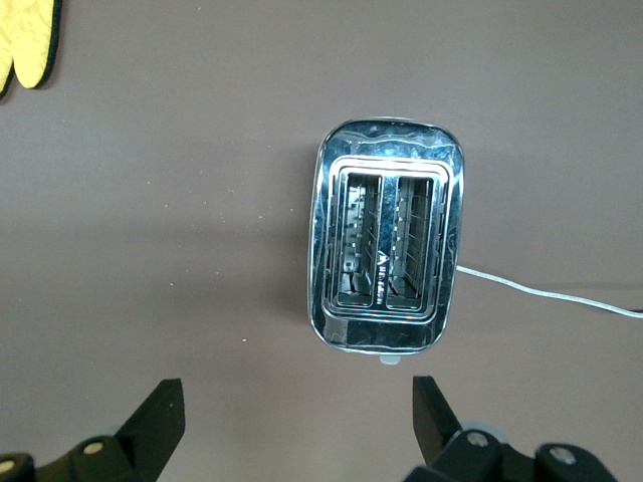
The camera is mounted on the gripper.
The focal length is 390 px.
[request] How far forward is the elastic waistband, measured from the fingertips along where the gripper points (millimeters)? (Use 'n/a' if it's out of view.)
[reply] n/a
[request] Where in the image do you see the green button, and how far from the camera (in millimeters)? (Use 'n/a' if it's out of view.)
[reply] n/a
